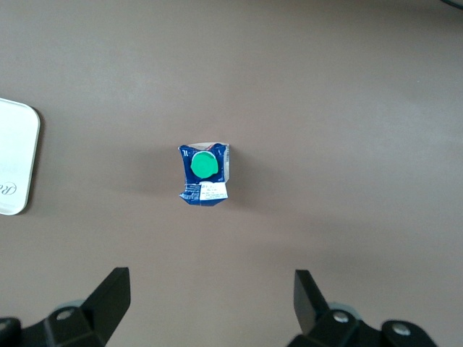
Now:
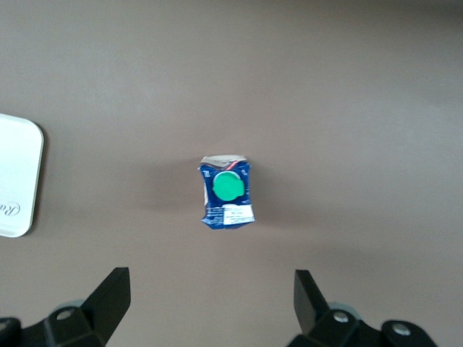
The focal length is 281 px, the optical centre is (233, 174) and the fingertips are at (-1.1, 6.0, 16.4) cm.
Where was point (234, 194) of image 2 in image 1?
[210, 172]
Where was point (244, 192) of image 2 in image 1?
[218, 170]
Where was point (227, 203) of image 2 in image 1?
[204, 180]
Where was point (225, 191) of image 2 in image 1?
[201, 168]
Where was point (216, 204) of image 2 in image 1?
[193, 181]
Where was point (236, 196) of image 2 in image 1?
[211, 174]
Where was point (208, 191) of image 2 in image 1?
[186, 169]
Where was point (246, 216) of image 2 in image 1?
[220, 193]
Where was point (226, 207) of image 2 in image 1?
[203, 184]
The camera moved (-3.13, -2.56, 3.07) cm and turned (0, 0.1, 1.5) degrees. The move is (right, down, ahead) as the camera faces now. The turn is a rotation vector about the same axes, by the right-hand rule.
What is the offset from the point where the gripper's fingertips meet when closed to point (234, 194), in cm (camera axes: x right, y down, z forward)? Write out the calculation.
Same point in image 1: (210, 172)
Lens distortion: small
With the camera's turn undone = (210, 172) rotated by (0, -0.1, -1.5) degrees = (209, 173)
Disparity in x = 209 - 234 = -25 px
Pixels from centre = 209 - 233 = -24 px
Depth = (focal length * move right - pixels from centre * move ahead) / disparity = (281 * (-3.13) - (-24) * 3.07) / (-25) = (-879.53 - (-73.68)) / (-25) = -805.85 / (-25) = 32.2 cm
Right of the camera = (x - centre x) * depth / focal length = (234 - 233) * 32.2 / 281 = 0.1 cm
Down from the camera = (y - centre y) * depth / focal length = (194 - 174) * 32.2 / 281 = 2.3 cm
Offset = (right, down, depth) - fingertips = (0.1, 2.3, 32.2) - (-1.1, 6.0, 16.4) = (1.2, -3.7, 15.8) cm
Between the fingers? no
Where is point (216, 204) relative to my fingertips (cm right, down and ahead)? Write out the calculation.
Same point in image 1: (193, 181)
Lens distortion: small
With the camera's turn undone = (193, 181) rotated by (0, -0.1, -1.5) degrees = (193, 182)
Disparity in x = 193 - 216 = -23 px
Pixels from centre = 193 - 233 = -40 px
Depth = (focal length * move right - pixels from centre * move ahead) / disparity = (281 * (-3.13) - (-40) * 3.07) / (-23) = (-879.53 - (-122.8)) / (-23) = -756.73 / (-23) = 32.9 cm
Right of the camera = (x - centre x) * depth / focal length = (216 - 233) * 32.9 / 281 = -2.0 cm
Down from the camera = (y - centre y) * depth / focal length = (204 - 174) * 32.9 / 281 = 3.5 cm
Offset = (right, down, depth) - fingertips = (-2.0, 3.5, 32.9) - (-1.1, 6.0, 16.4) = (-0.9, -2.5, 16.5) cm
Between the fingers? no
